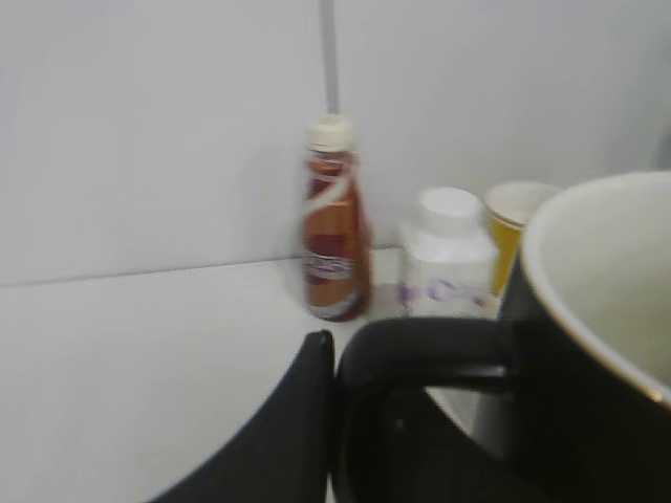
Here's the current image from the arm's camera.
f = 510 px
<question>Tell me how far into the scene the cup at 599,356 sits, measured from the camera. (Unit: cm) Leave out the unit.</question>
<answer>6.9</answer>
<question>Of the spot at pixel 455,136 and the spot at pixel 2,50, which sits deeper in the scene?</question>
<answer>spot at pixel 455,136</answer>
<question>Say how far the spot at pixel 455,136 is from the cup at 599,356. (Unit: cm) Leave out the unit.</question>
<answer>41.9</answer>
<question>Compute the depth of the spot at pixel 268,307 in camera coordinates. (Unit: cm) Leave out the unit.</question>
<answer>43.6</answer>
